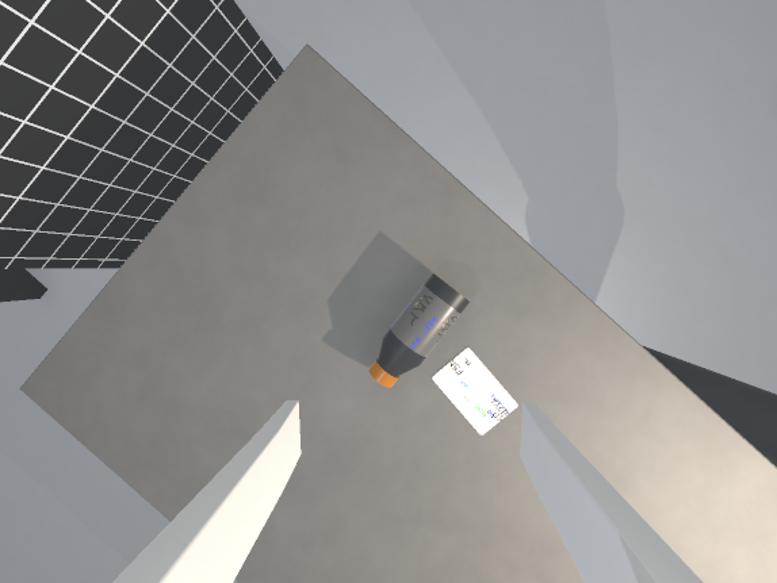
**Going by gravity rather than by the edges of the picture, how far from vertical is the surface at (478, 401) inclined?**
Roughly 90 deg

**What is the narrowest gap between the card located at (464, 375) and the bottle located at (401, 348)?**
Roughly 2.9 cm

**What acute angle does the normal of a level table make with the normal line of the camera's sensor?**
Roughly 7 deg

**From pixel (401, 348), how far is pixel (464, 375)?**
Roughly 9.1 cm

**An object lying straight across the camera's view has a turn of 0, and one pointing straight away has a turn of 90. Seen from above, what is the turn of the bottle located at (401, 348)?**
Roughly 52 deg

